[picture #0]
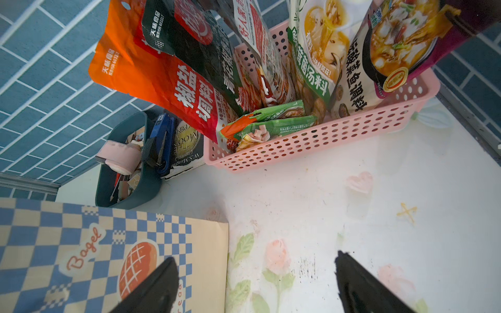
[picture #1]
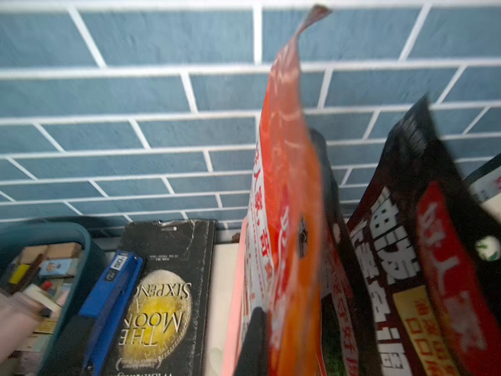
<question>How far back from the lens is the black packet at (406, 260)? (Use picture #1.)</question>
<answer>Around 15.6 cm</answer>
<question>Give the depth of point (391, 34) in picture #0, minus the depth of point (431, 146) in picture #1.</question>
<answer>10.0 cm</answer>
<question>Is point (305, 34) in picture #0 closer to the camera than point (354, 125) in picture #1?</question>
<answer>No</answer>
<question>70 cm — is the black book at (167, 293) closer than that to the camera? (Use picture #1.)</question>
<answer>Yes</answer>
